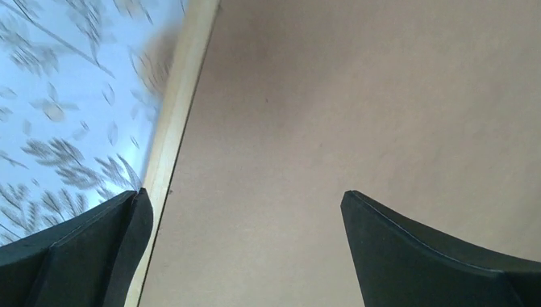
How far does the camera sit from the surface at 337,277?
around 29.3 cm
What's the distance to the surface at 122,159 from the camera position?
around 21.4 cm
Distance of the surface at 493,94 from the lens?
around 25.5 cm
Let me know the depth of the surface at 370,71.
around 22.9 cm
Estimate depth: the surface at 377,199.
around 26.9 cm
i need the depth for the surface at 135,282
around 25.0 cm
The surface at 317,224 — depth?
around 26.6 cm
